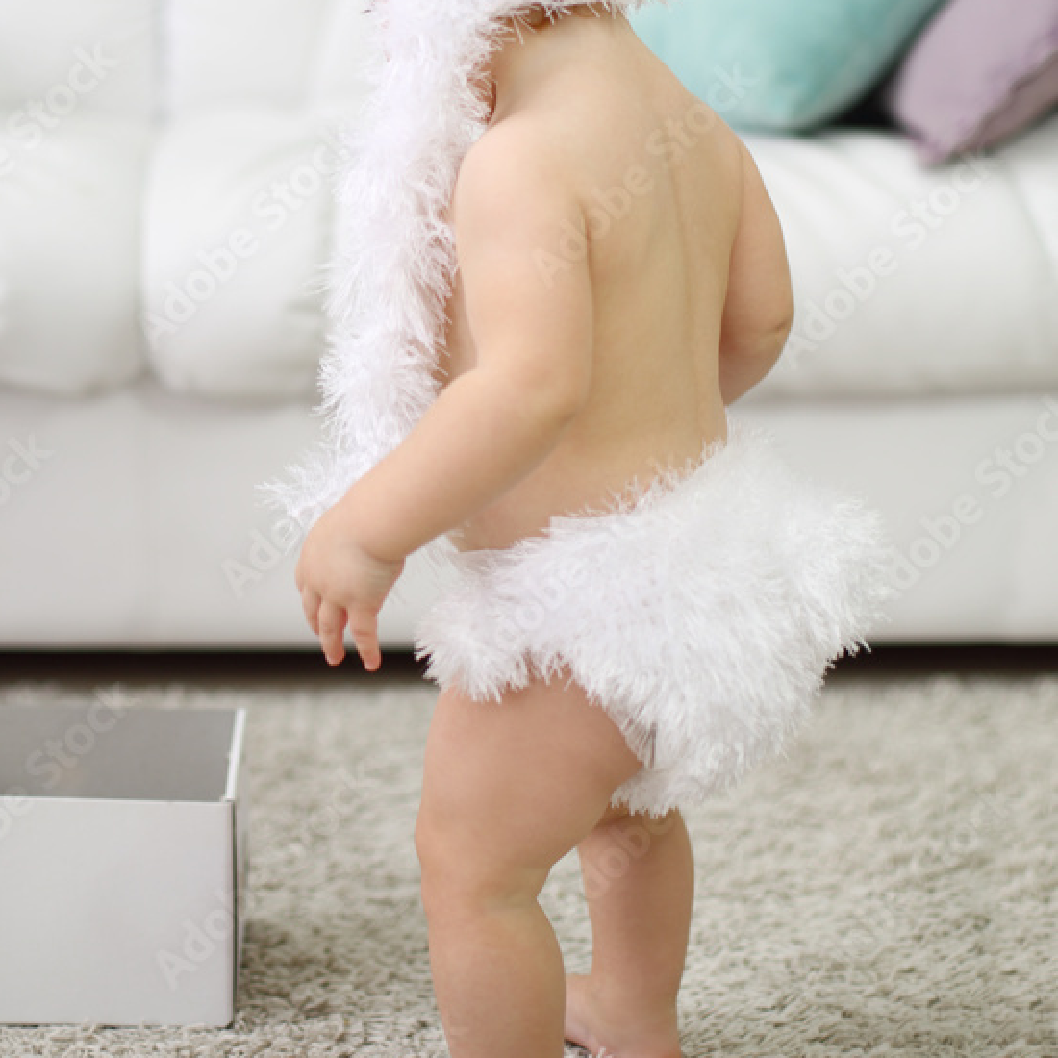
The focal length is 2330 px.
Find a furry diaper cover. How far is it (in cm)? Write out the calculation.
Location: (678, 612)
Endpoints: (428, 662), (893, 570)
Span in the image = √((893 - 428)² + (662 - 570)²) = 474 px
Physical span ≈ 21.1 cm
Depth = focal length · physical span / span in the image = 2330 · 21.1 / 474 = 103.7 cm
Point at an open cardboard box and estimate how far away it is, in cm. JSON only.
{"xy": [29, 860], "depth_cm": 115.5}
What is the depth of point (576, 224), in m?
1.00
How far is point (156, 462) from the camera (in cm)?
156.7
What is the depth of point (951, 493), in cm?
160.0
